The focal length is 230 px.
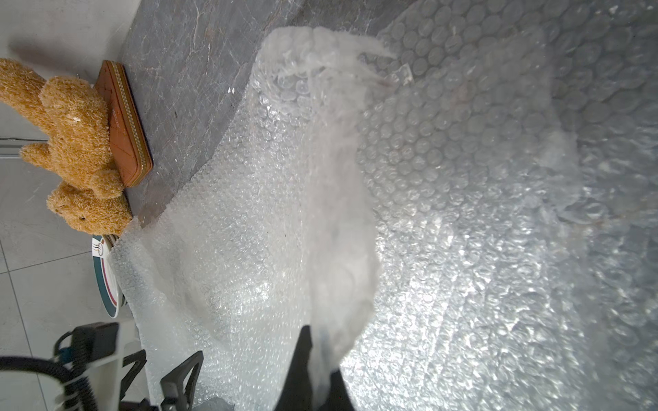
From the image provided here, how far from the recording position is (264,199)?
25.1cm

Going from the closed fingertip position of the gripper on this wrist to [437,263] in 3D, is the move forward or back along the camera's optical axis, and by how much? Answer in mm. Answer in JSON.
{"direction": "forward", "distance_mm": 76}

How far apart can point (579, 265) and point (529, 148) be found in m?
0.068

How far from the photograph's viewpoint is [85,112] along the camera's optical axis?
351mm

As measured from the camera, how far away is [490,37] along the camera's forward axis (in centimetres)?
13.7

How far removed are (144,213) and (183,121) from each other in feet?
0.786

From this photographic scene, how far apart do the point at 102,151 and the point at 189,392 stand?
417 mm

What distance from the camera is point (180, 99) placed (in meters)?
0.330

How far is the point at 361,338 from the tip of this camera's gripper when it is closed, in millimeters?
144

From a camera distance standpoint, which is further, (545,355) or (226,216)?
(226,216)

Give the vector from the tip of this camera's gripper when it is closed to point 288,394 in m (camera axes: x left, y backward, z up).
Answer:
(0.009, 0.034, 0.004)

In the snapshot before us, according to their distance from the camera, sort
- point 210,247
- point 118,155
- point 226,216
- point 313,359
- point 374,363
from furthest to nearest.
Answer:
point 118,155
point 210,247
point 226,216
point 374,363
point 313,359

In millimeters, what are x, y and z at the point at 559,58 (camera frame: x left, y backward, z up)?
(-129, -123, 74)

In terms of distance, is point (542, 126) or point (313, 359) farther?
point (542, 126)

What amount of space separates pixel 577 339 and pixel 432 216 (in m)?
0.102

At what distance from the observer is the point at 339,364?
0.780 feet

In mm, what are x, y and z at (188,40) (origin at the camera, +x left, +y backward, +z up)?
(170, -300, 201)

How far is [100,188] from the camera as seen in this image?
398 millimetres

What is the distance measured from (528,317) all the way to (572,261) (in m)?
0.041

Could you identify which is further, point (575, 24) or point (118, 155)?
point (118, 155)

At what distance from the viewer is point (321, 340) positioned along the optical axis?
8.2 cm

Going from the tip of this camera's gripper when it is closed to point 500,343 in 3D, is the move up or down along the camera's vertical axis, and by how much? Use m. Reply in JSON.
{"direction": "down", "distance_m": 0.037}

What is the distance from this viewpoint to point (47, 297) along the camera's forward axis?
1.877ft

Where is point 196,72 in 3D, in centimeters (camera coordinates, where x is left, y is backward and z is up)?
(16.0, -30.0, 16.2)

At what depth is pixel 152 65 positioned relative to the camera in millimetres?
358

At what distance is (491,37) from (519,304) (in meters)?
0.156

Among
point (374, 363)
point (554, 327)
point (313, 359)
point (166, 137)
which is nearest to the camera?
point (313, 359)
